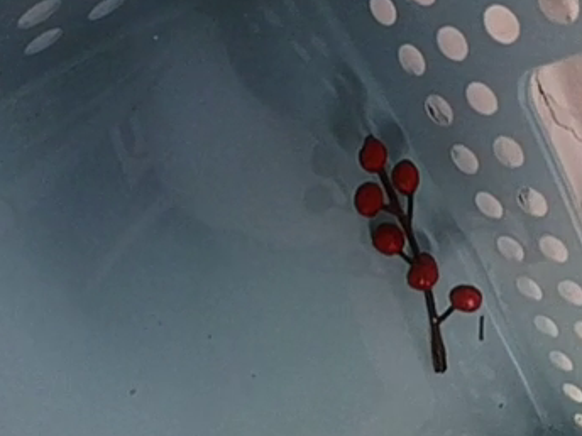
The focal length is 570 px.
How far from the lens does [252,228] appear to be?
5.76 inches

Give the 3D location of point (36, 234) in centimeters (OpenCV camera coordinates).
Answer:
(-6.0, 0.4, 12.5)

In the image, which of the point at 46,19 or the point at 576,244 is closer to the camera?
the point at 46,19

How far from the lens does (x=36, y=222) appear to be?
0.125 m

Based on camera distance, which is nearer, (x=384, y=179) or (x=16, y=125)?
(x=16, y=125)

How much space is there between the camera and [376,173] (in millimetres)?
145

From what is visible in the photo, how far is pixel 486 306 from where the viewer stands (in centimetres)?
17.7

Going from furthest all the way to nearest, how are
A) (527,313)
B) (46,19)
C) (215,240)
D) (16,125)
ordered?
(527,313), (215,240), (16,125), (46,19)

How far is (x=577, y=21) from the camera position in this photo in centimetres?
9.6

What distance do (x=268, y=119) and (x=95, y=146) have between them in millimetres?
45

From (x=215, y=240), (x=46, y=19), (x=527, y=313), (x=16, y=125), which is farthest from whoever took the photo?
(x=527, y=313)

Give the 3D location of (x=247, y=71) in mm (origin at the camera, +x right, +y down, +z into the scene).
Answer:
(-11, -38, 145)

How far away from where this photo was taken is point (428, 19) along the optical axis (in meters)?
0.126

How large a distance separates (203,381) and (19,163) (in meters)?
0.071

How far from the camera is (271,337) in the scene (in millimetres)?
148

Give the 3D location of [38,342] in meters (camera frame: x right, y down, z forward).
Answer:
(-0.060, 0.030, 0.125)

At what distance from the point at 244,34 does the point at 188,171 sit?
39 mm

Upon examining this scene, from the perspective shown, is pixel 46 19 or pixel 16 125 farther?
pixel 16 125

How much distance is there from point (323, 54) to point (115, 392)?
105 millimetres

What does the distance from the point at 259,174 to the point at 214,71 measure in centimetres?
2.9

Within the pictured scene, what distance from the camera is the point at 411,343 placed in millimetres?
166

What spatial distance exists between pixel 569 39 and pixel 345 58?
0.227 ft

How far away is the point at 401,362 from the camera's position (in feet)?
0.541
